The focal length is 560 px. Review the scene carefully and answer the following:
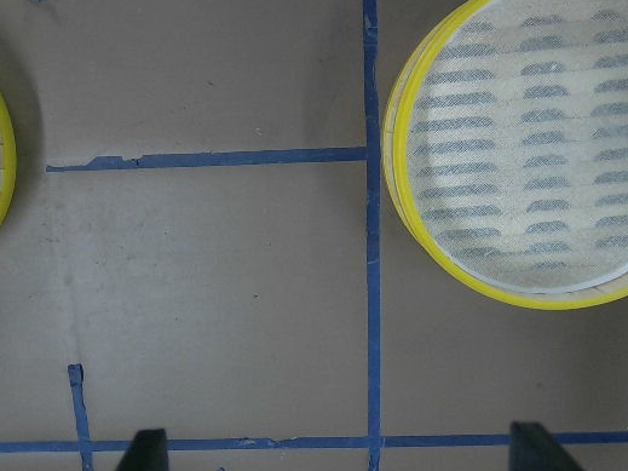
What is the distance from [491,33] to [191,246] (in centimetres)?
26.4

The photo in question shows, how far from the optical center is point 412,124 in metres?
0.39

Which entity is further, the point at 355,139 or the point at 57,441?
the point at 57,441

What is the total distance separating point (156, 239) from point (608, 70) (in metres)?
0.34

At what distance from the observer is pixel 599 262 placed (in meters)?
0.41

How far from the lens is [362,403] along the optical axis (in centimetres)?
46.4

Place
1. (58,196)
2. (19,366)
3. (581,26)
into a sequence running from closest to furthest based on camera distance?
(581,26) → (58,196) → (19,366)

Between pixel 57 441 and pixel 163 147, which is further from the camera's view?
pixel 57 441

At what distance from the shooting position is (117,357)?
1.496ft

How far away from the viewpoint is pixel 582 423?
467mm

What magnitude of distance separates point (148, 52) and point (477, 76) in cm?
23.5

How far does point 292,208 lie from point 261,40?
0.12 m

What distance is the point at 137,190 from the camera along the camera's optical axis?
0.43 m

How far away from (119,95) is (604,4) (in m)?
0.34

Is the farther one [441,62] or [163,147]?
[163,147]

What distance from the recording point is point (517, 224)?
0.41m

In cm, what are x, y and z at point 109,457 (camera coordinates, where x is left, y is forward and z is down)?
(17.5, 47.4, 18.9)

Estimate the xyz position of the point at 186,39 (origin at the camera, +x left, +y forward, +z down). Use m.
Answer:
(0.092, 0.406, -0.143)

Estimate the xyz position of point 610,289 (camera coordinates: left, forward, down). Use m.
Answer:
(-0.203, 0.393, 0.037)

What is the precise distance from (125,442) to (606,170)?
0.43 m

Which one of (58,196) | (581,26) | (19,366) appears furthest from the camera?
(19,366)

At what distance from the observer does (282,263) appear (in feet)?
1.45

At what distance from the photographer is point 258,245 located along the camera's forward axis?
437 mm
